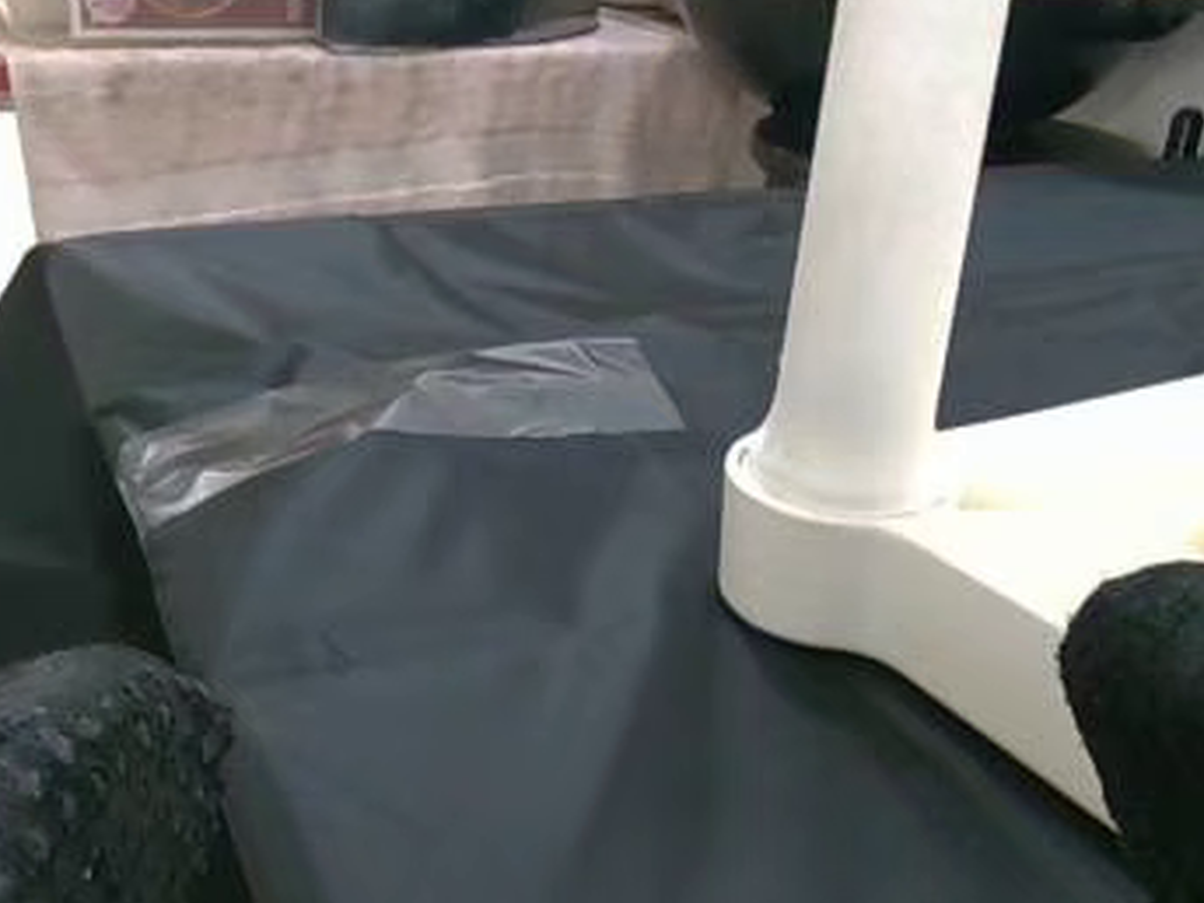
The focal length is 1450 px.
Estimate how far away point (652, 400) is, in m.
0.463
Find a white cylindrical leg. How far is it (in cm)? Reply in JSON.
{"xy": [845, 442], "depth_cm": 33.0}
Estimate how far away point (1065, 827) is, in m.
0.284
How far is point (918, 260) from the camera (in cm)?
31.2
